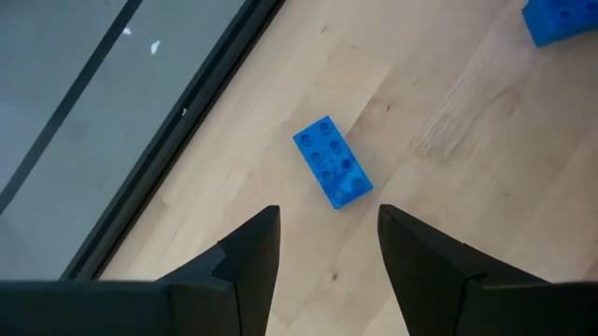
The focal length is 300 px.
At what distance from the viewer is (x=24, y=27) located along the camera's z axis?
1429 mm

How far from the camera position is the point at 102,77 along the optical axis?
1306 mm

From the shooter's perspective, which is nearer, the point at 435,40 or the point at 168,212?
the point at 435,40

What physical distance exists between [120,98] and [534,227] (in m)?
1.460

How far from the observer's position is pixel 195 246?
25.2 centimetres

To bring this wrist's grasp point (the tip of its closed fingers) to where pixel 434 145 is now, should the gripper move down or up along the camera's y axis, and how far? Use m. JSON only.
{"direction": "up", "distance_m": 0.039}

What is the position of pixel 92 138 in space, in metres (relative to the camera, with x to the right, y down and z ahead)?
(-0.895, -0.139, 1.281)

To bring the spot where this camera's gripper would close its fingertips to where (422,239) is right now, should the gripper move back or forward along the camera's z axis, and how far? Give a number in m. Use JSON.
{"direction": "back", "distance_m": 0.033}

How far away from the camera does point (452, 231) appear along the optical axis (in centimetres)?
21.7

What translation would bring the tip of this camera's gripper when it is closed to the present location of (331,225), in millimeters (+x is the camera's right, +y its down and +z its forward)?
(13, 23, 124)

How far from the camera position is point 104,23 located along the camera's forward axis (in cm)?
134.4

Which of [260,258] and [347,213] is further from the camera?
[347,213]

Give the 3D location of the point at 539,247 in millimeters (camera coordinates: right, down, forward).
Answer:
(163, 53, 205)

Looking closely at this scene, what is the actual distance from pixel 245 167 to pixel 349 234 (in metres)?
0.100

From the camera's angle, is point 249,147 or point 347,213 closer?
point 347,213

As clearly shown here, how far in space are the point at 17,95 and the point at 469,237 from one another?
190.0cm

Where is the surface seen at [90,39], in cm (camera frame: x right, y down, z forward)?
(-95.3, -59.3, 134.9)

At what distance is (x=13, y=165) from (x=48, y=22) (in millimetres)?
683

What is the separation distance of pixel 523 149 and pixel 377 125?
0.105m

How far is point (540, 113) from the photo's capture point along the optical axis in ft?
0.707

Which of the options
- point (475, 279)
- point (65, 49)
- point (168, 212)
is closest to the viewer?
point (475, 279)

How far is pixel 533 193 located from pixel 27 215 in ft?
5.739

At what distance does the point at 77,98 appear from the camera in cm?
133.2

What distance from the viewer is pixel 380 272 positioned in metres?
0.223

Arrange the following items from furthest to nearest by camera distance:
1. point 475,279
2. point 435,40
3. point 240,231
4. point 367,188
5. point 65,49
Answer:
point 65,49 → point 435,40 → point 367,188 → point 240,231 → point 475,279

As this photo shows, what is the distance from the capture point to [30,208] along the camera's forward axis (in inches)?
51.31

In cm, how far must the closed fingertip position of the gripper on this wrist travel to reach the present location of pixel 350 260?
13.0
